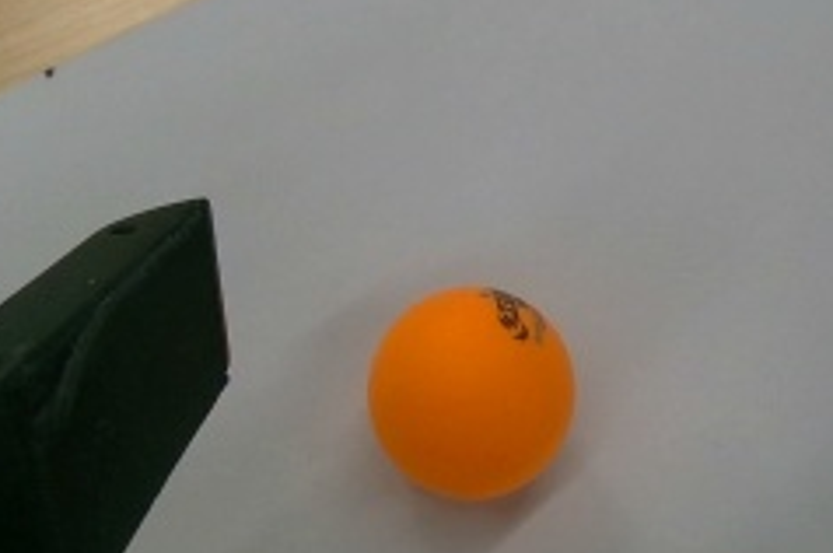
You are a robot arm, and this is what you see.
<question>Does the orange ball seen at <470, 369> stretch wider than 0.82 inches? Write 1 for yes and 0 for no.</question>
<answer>1</answer>
